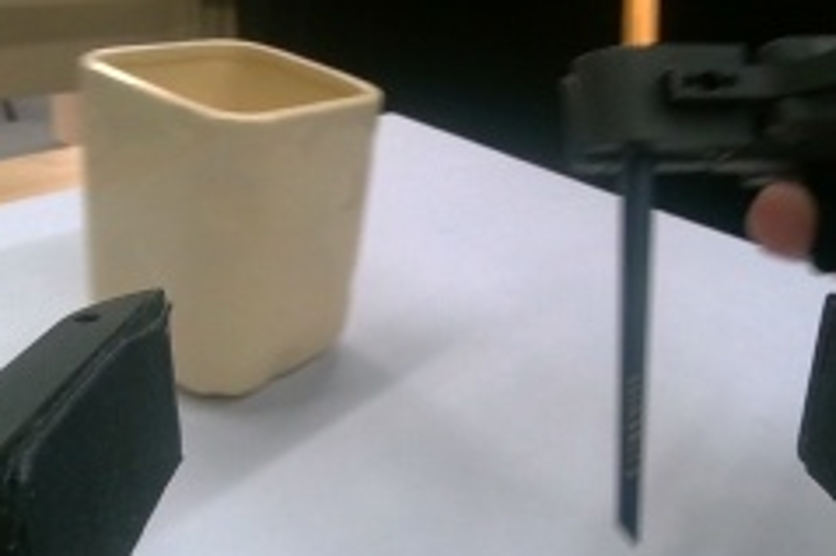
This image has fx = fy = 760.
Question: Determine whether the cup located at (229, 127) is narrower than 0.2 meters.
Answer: yes

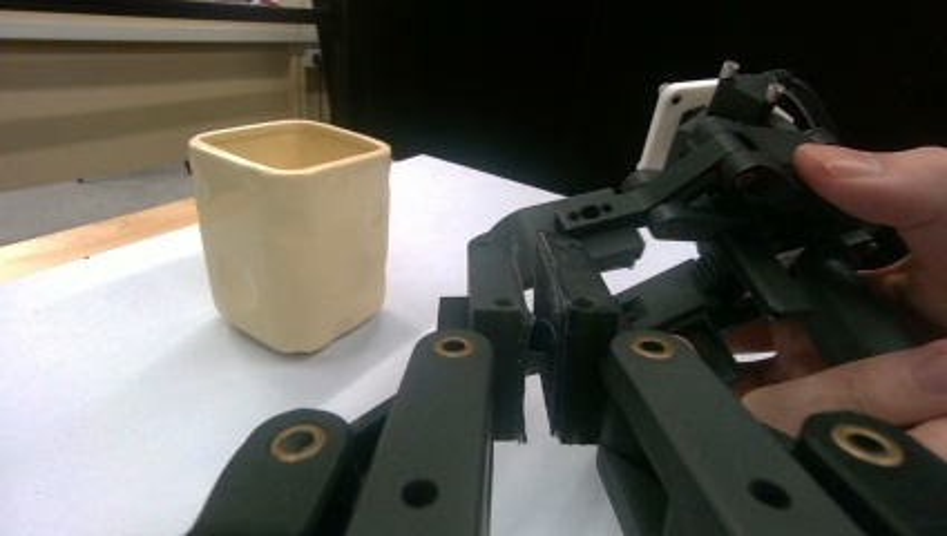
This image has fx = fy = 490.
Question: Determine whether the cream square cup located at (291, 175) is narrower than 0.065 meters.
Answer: no

